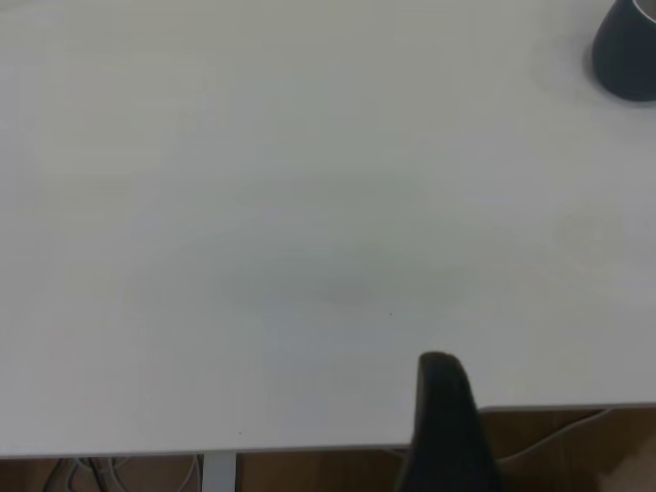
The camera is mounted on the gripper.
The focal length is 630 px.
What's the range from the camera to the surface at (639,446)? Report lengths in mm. Depth: 1240 mm.
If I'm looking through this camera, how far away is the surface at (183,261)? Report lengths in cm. Roughly 51.3 cm.
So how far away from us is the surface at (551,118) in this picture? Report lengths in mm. Close to 567 mm.
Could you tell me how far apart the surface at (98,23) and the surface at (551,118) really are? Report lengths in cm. Approximately 44.4 cm.
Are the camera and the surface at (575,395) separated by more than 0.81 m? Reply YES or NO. NO
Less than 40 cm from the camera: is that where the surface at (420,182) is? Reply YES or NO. NO
